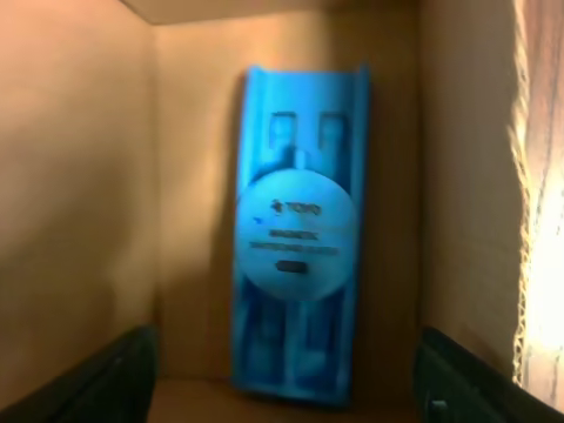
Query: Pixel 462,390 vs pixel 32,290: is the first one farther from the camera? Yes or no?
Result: no
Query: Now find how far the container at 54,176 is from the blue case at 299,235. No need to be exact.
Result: 9 cm
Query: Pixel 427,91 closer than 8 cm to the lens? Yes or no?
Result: no
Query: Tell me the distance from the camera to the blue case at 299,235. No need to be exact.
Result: 15 cm
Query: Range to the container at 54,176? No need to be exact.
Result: 13 cm
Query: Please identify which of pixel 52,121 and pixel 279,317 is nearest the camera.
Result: pixel 52,121
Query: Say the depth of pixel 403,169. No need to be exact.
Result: 17 cm
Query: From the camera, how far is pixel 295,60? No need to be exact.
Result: 18 cm
